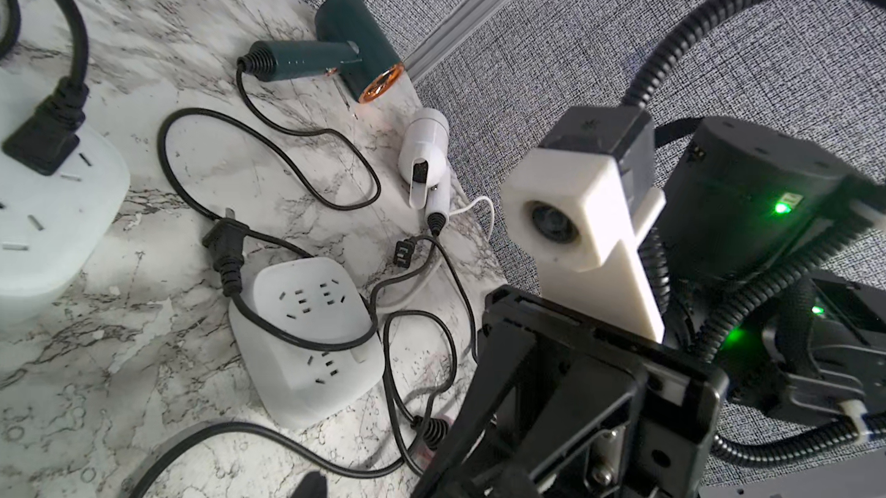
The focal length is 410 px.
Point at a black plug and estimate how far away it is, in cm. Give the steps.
Location: (221, 241)
Edges: (220, 278), (229, 209)
Span in pixels = sqrt((229 - 220)^2 + (278 - 209)^2) = 70 px
Physical span ≈ 4.3 cm
Distance = focal length * physical span / span in pixels = 410 * 4.3 / 70 = 25.2 cm
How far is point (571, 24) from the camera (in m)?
0.71
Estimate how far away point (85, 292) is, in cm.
19.5
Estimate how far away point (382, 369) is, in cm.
30.0
